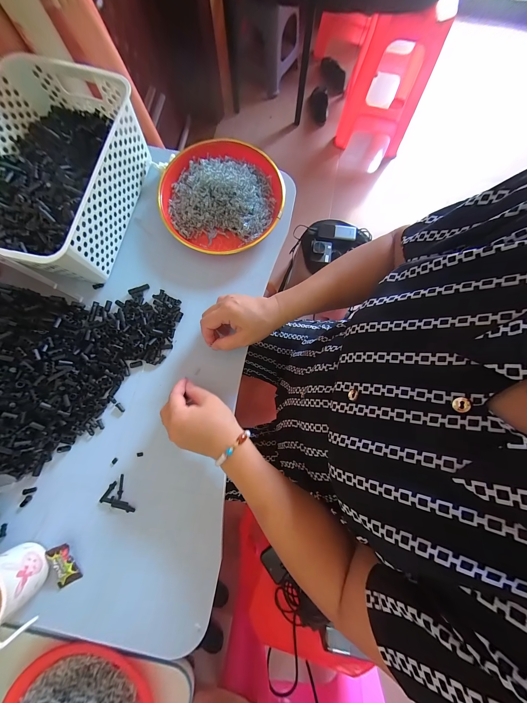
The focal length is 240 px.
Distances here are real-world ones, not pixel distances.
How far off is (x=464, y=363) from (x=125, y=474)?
1.476ft

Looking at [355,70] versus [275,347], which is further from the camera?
[355,70]

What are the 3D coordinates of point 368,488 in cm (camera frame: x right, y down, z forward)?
(9.0, 11.7, 20.5)

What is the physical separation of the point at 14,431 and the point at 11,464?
4.8 cm

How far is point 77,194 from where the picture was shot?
0.352 m

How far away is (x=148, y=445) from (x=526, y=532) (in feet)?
1.356

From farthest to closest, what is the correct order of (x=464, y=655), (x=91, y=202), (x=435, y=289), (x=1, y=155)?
1. (x=1, y=155)
2. (x=91, y=202)
3. (x=435, y=289)
4. (x=464, y=655)

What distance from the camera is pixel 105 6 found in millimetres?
780

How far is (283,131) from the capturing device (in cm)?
138.3

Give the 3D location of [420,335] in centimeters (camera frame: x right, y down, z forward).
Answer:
(14.1, -1.4, 21.6)

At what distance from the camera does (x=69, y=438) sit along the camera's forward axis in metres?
0.372

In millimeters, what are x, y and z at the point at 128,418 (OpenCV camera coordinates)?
(-218, 108, 385)

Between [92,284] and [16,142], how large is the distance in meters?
0.247

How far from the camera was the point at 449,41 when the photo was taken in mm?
1017

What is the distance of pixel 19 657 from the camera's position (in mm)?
424

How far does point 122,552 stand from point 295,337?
47.0 centimetres

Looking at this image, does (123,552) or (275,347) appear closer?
(123,552)

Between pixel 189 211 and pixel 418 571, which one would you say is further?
pixel 189 211

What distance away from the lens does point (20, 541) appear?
13.57 inches

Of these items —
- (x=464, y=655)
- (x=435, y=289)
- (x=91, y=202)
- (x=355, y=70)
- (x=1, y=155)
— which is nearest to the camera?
(x=464, y=655)

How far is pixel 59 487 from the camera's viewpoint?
363 millimetres

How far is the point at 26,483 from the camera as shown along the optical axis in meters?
0.360

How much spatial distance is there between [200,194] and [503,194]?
40.2cm
